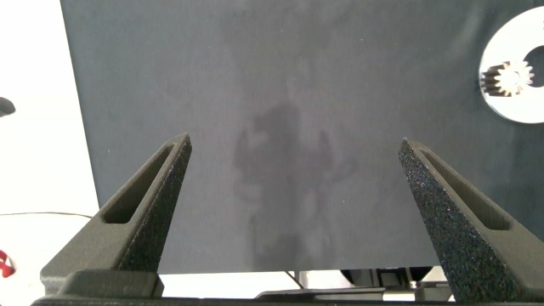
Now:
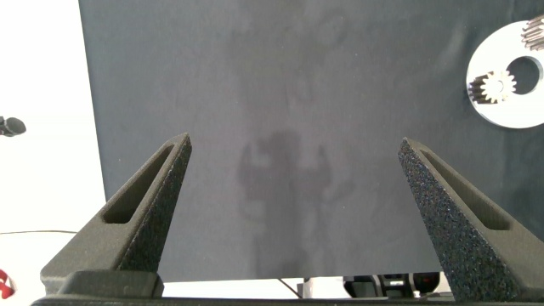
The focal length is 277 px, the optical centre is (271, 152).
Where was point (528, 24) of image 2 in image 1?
out of view
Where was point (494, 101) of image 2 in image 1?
[508, 94]
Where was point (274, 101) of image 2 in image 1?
[273, 90]
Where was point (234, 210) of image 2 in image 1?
[229, 203]
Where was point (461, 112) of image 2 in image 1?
[471, 104]
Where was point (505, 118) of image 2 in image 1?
[517, 112]
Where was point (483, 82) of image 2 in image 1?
[498, 73]
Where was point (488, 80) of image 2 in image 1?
[504, 70]
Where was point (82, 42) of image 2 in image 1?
[63, 22]
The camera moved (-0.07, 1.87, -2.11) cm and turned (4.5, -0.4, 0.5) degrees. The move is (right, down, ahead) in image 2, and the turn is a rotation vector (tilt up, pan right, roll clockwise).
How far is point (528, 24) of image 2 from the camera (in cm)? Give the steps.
In image 1: out of view, so can't triangulate
Depth by eye ≈ 36.3 cm
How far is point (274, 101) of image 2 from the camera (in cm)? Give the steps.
In image 1: (273, 90)
Lens distortion: small
With the camera's turn undone = (273, 90) rotated by (-4.5, 0.4, -0.5) degrees = (274, 112)
Shift in y = 112 − 101 = 11 px
Pixels from centre = 112 − 152 = -40 px
Depth = (focal length × move down − pixels from centre × move ahead) ÷ shift = (277 × 1.87 − (-40) × (-2.11)) ÷ 11 = (517.99 − 84.4) ÷ 11 = 433.59 ÷ 11 = 39.4 cm
